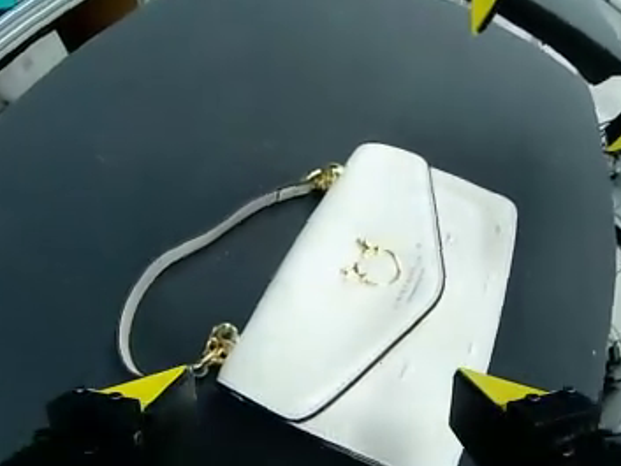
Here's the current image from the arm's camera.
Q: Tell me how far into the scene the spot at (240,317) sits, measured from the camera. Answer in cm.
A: Approx. 24.2 centimetres.
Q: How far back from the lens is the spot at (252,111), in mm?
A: Approx. 340 millimetres.
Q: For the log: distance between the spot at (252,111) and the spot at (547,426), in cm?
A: Approx. 33.8 centimetres.
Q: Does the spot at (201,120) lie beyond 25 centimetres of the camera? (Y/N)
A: Y.
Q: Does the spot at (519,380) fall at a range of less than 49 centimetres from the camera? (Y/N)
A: Y.
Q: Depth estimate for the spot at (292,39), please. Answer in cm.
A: Approx. 41.5 centimetres.
